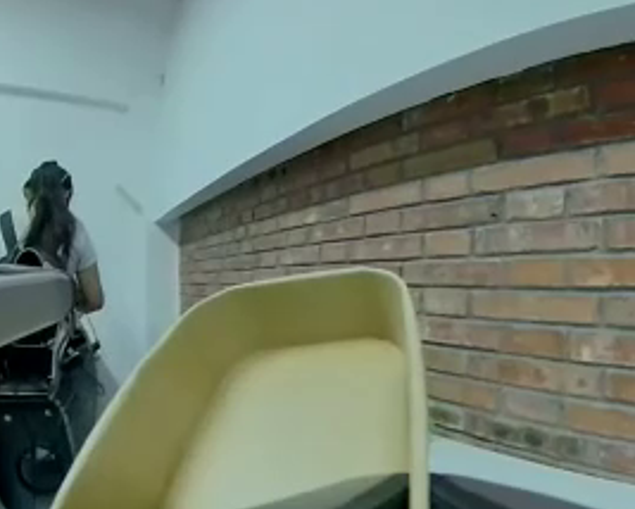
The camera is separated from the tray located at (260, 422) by 16.5 centimeters.
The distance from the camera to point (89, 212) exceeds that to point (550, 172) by 151.2 centimeters.
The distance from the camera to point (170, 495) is 15.4 centimeters.
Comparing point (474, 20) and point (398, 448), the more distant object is point (474, 20).
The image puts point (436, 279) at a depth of 67.3 centimeters.
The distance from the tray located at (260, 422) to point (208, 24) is 190.7 centimeters.
